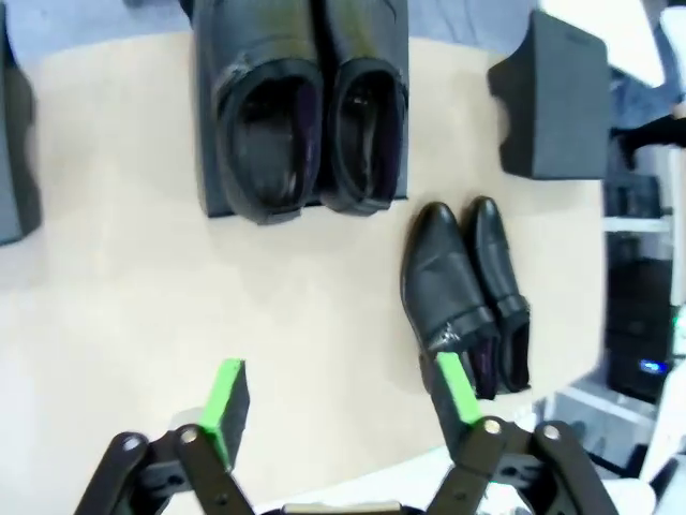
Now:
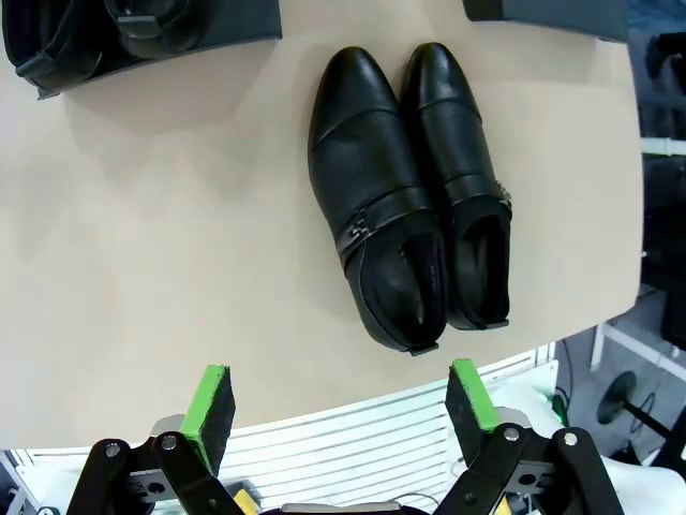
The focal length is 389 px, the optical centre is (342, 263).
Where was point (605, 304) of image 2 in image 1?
[575, 367]
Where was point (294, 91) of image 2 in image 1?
[392, 229]
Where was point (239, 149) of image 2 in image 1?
[353, 272]
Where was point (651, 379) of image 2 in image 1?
[599, 425]
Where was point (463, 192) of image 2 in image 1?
[509, 308]
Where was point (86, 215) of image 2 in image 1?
[221, 317]
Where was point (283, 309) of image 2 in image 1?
[373, 389]
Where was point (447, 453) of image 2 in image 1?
hidden
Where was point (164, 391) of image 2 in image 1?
[273, 460]
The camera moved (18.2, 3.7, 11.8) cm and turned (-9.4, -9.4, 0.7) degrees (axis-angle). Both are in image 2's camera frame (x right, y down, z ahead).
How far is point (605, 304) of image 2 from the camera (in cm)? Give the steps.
In image 1: (575, 367)
Lens distortion: too large to triangulate
Depth by eye ≈ 48.2 cm
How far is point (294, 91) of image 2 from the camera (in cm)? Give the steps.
In image 1: (392, 229)
Lens distortion: too large to triangulate
Depth by eye ≈ 33.3 cm
